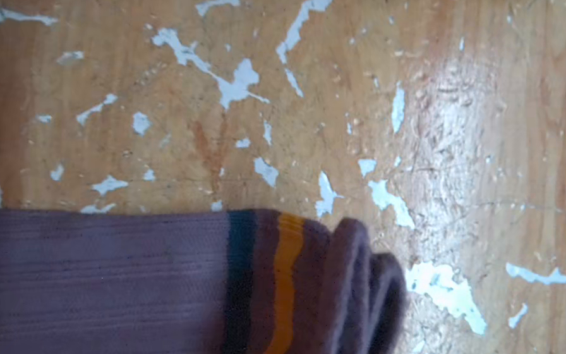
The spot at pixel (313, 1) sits 157 mm from the camera.
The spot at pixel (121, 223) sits 138 mm from the camera.
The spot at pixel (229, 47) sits 153 mm from the camera.
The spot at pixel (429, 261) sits 151 mm from the camera.
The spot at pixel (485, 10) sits 163 mm from the camera.
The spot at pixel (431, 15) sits 161 mm from the camera.
